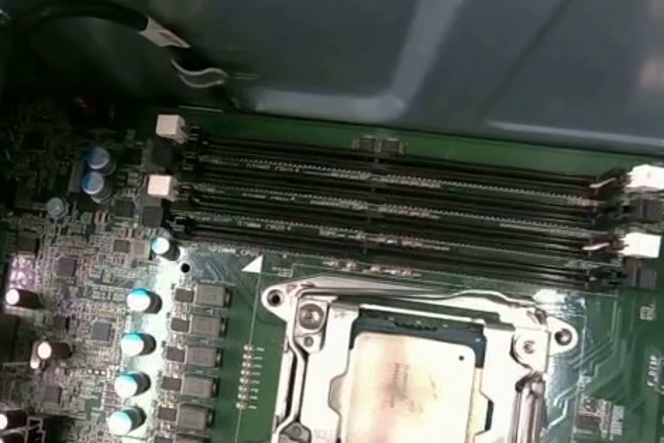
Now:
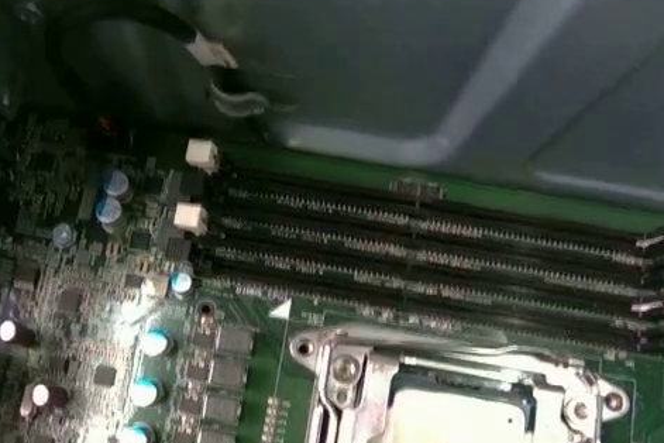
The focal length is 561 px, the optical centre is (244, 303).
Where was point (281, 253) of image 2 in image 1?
[251, 213]
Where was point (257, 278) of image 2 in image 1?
[231, 237]
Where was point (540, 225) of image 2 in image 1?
[497, 172]
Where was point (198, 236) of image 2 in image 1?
[172, 202]
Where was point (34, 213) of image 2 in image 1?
[30, 189]
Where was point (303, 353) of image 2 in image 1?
[275, 303]
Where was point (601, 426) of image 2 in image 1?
[549, 360]
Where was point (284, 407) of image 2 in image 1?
[258, 352]
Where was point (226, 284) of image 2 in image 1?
[202, 244]
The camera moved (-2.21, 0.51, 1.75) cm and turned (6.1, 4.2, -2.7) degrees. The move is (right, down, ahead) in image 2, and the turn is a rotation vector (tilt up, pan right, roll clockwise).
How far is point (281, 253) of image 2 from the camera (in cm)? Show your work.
Match in image 1: (251, 213)
Lens distortion: small
Corrected for the turn = (251, 213) rotated by (-6.1, -4.2, 2.7) degrees = (213, 273)
Disparity in x = 213 - 281 = -68 px
Pixels from centre = 213 - 244 = -31 px
Depth = (focal length * move right - pixels from centre * move ahead) / disparity = (561 * (-2.21) - (-31) * 1.75) / (-68) = (-1239.81 - (-54.25)) / (-68) = -1185.56 / (-68) = 17.4 cm
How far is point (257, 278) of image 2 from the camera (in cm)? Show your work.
Match in image 1: (231, 237)
Lens distortion: small
Corrected for the turn = (231, 237) rotated by (-6.1, -4.2, 2.7) degrees = (192, 295)
Disparity in x = 192 - 257 = -65 px
Pixels from centre = 192 - 244 = -52 px
Depth = (focal length * move right - pixels from centre * move ahead) / disparity = (561 * (-2.21) - (-52) * 1.75) / (-65) = (-1239.81 - (-91)) / (-65) = -1148.81 / (-65) = 17.7 cm
